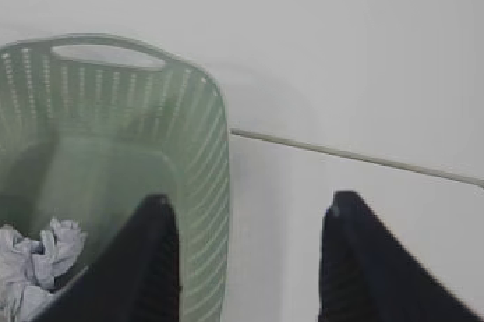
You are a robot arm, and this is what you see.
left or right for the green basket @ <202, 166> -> left
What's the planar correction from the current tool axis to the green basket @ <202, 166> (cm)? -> left by 2.4, down by 16.5
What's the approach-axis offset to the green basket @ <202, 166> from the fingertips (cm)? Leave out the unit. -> 27.5
